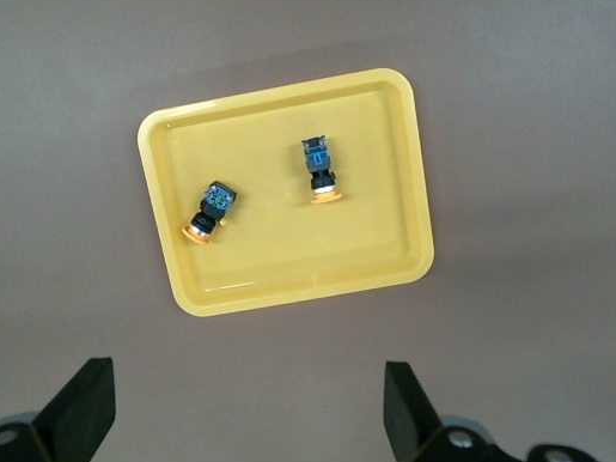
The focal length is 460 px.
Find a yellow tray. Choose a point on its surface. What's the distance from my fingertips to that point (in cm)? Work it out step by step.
Where the fingertips would meet: at (254, 372), depth ≈ 16.4 cm
Yellow tray: at (402, 202), depth ≈ 59.0 cm
Forward = object depth - fingertip depth = 59.0 - 16.4 = 42.6 cm
Right of the fingertips ≈ 16.0 cm
Down from the fingertips ≈ -6.1 cm
Straight-line distance = sqrt(forward^2 + right^2 + down^2) = sqrt(42.6^2 + 16.0^2 + (-6.1)^2) = 45.9 cm
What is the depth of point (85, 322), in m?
0.629
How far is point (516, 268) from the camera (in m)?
0.599
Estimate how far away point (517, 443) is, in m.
0.641
